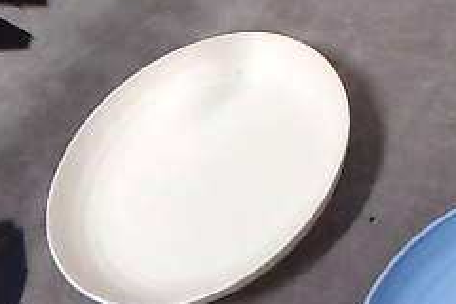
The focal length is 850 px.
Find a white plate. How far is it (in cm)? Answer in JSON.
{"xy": [202, 168], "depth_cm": 54.5}
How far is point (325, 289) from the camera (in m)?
0.46
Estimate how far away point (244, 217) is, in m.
0.50
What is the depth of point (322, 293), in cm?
45.8
